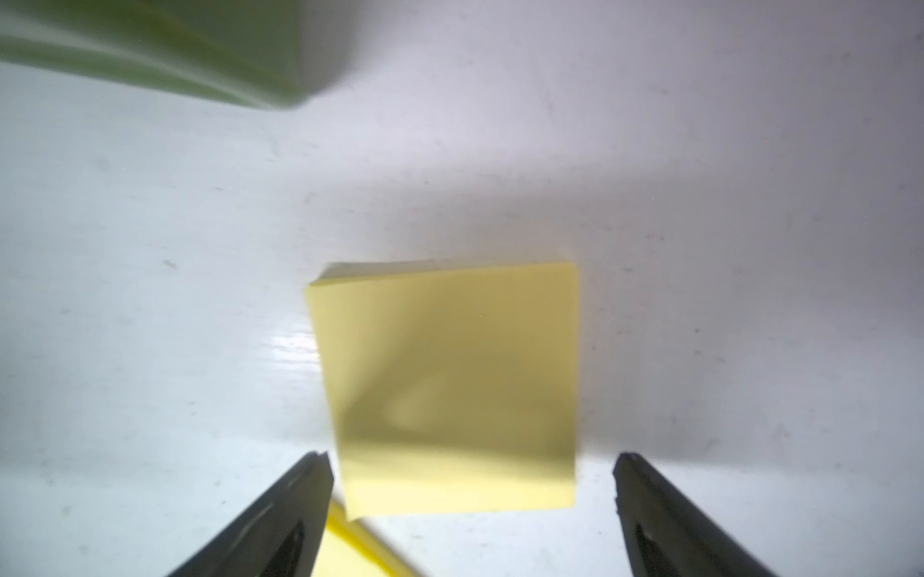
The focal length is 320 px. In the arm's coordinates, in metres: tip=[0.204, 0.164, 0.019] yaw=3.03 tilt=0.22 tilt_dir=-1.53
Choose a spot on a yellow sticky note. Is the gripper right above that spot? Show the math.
Yellow sticky note: pixel (479, 405)
Spot straight below the gripper: (466, 450)
Error right in the image ≈ 0.003 m
Error up in the image ≈ 0.015 m
Image right, in the arm's axes = (cos(yaw), sin(yaw)) = (cos(3.03), sin(3.03)) = (-0.994, 0.111)
Image up, in the arm's axes = (-sin(yaw), cos(yaw)) = (-0.111, -0.994)
Move = error right × image right + error up × image up = 0.003 × (-0.994, 0.111) + 0.015 × (-0.111, -0.994) = (-0.005, -0.015) m
New position = tip + move = (0.204, 0.164) + (-0.005, -0.015) = (0.199, 0.149) m
Length of the move = √((-0.005)² + (-0.015)²) = 0.016 m
Lined up (within 0.02 m)? 0.016 < 0.02, so yes
